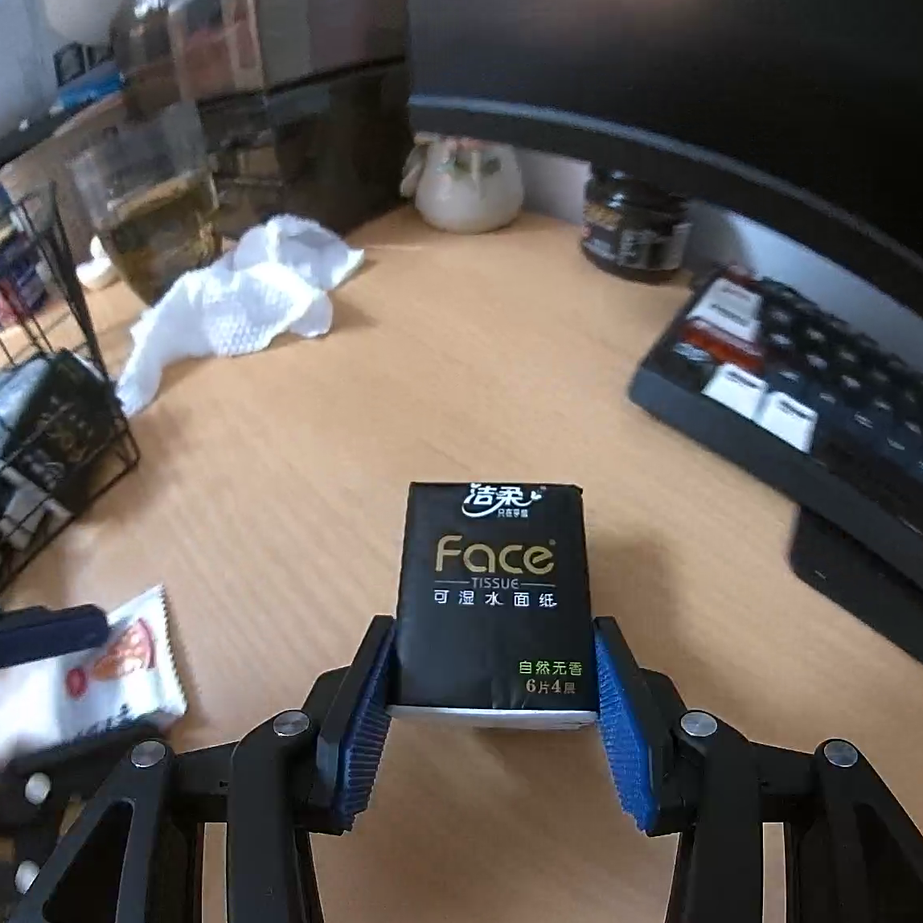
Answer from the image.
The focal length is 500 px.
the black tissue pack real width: 4.4 cm.
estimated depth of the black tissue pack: 10.5 cm.
